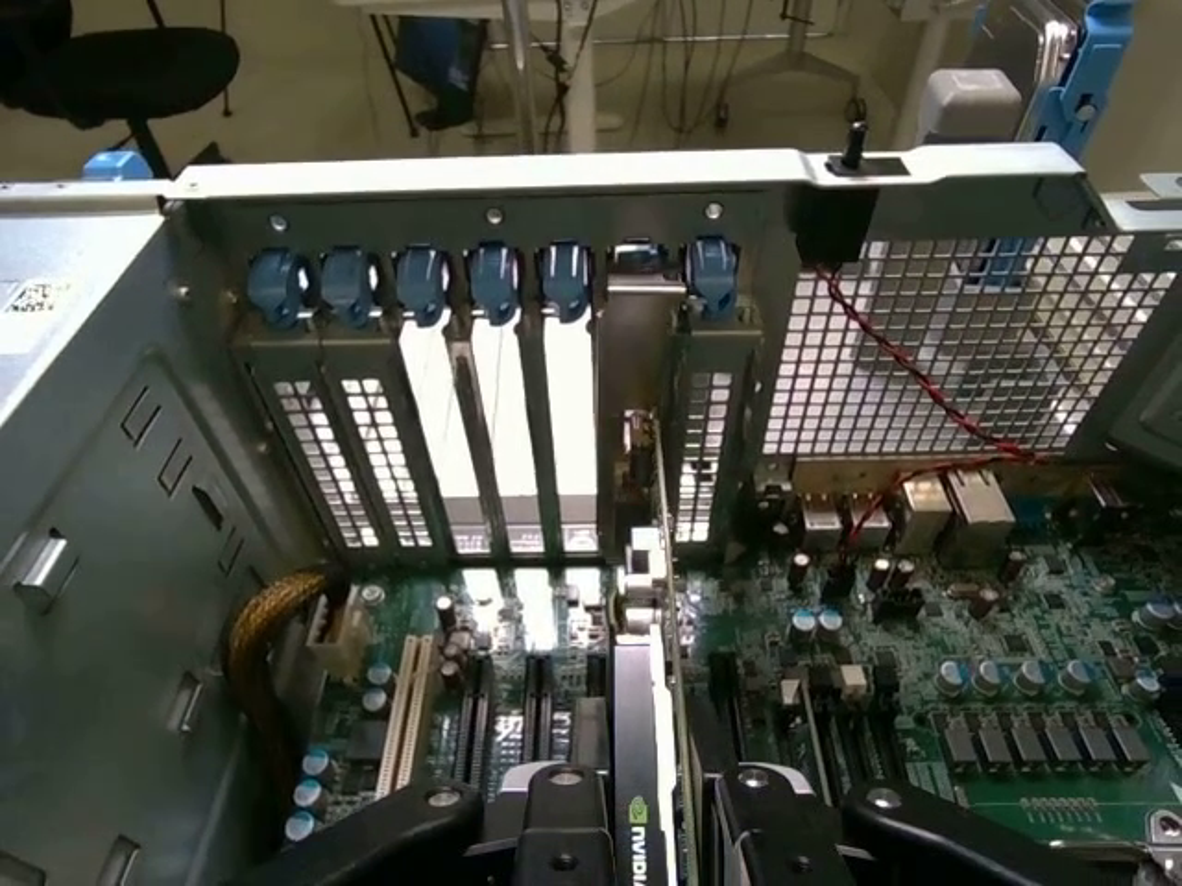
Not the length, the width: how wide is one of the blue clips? 1.4 cm
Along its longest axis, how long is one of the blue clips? 2.1 cm
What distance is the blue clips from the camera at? 19.8 cm
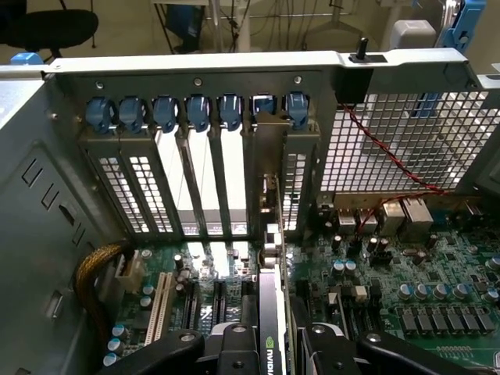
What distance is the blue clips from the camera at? 18.3 cm
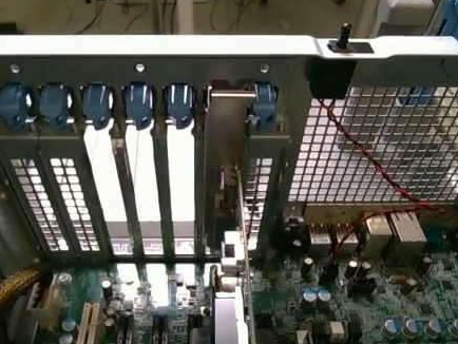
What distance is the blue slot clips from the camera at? 19.9 cm
